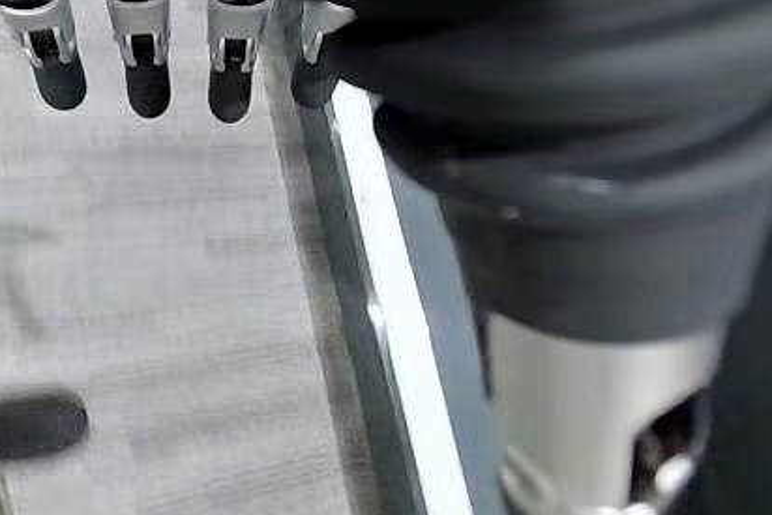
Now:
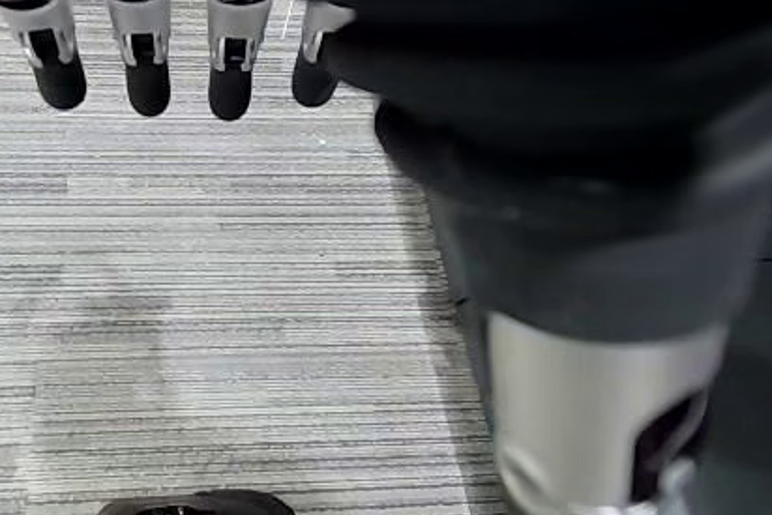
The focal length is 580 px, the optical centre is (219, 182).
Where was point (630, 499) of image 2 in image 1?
on the gripper
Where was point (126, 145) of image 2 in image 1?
out of view
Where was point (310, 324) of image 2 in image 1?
hidden
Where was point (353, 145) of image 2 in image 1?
out of view
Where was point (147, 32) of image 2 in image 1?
on the gripper
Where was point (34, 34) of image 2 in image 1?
on the gripper
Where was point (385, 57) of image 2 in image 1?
on the gripper
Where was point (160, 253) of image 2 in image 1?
out of view
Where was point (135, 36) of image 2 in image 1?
on the gripper
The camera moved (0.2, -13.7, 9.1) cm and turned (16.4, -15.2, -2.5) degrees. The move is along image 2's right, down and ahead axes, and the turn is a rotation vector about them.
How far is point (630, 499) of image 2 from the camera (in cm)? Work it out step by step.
In image 1: it moves with the camera, so can't triangulate
Depth by eye ≈ 15.9 cm
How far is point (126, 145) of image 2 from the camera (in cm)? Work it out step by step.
In image 1: out of view, so can't triangulate
Depth by eye ≈ 72.3 cm
